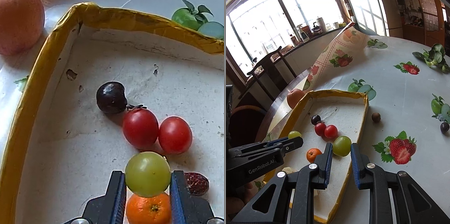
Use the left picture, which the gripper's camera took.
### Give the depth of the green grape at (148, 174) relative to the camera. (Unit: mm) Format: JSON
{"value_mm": 110}

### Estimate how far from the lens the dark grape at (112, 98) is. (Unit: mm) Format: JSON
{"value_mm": 200}

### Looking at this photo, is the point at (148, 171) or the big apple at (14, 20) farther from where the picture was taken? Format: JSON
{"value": "big apple at (14, 20)"}

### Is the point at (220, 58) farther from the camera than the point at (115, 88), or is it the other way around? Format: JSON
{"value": "point at (220, 58)"}

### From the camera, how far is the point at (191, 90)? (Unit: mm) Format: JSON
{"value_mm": 238}

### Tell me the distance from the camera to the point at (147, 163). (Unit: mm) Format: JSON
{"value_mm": 112}

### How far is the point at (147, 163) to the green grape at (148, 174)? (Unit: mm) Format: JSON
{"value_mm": 5}

